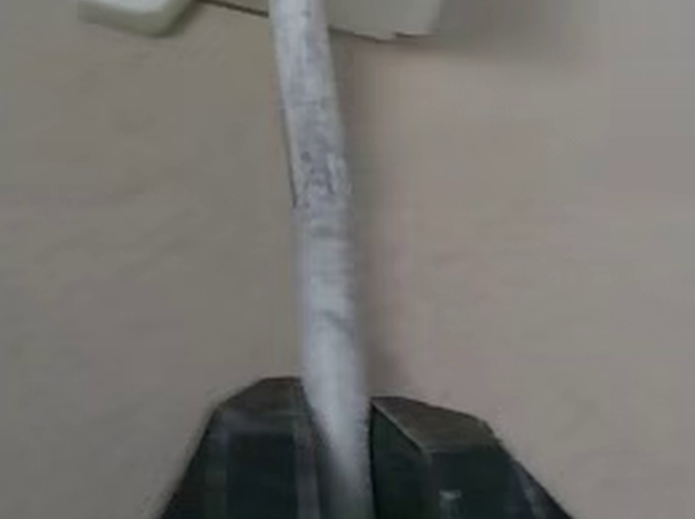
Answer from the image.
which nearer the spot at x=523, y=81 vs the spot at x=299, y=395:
the spot at x=299, y=395
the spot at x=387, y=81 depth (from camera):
5 inches
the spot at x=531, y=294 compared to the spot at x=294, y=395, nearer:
the spot at x=294, y=395
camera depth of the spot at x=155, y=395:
4 inches
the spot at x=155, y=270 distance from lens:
5 inches
